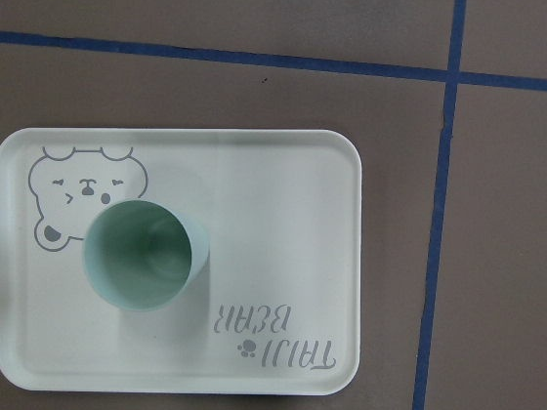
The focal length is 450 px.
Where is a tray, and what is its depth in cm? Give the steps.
Location: (293, 187)
Opposite edges: (178, 392), (181, 129)
Size in pixels = √((181 − 178)² + (392 − 129)²) = 263 px
True size ≈ 22.3 cm
Distance = focal length × true size / size in pixels = 450 × 22.3 / 263 = 38.2 cm
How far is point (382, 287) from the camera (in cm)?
38.6
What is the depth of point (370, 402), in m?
0.388
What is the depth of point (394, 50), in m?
0.384
